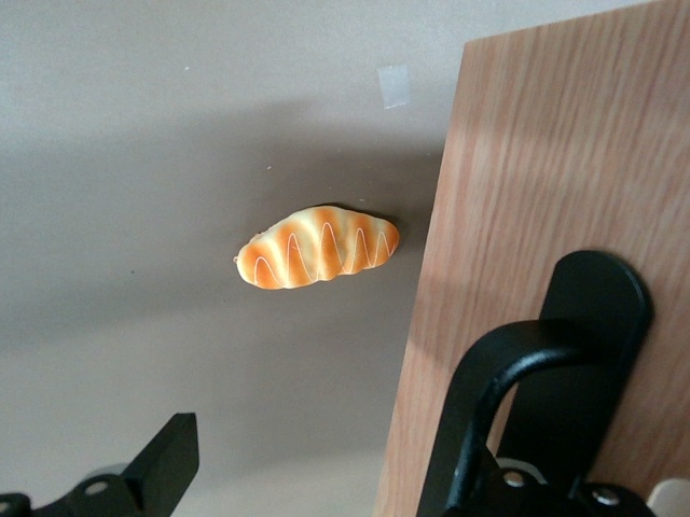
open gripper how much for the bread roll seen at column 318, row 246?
6.0 centimetres
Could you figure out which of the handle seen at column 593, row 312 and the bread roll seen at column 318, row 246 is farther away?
the bread roll
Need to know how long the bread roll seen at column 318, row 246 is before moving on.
13.3 centimetres
